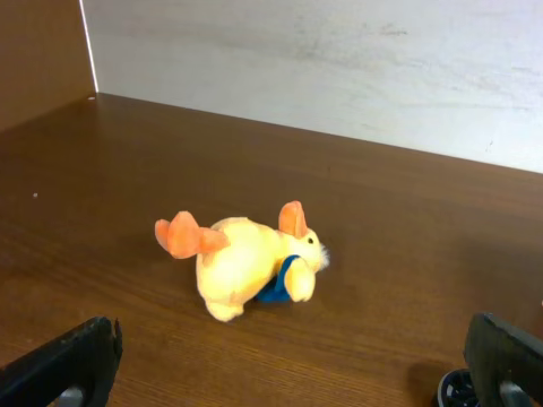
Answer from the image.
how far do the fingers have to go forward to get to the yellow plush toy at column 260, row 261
Approx. 6.3 in.
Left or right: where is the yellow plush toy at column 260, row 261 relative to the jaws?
Pretty sure it's left.
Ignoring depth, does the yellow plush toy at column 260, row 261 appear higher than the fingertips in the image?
Yes.
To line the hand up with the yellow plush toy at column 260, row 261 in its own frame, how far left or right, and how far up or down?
Go 1.1 in to the left and 3.5 in down.
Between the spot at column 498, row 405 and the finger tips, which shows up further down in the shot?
The spot at column 498, row 405 is further down in the shot.
